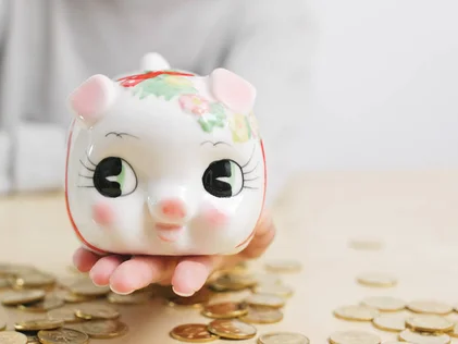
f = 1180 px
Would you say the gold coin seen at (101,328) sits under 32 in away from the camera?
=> yes
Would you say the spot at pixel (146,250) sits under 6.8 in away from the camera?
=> no
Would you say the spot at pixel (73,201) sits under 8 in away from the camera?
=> no
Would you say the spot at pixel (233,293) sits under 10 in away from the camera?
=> no
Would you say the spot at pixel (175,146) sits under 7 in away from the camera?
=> no
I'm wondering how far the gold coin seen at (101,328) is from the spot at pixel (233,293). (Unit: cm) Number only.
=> 7.7
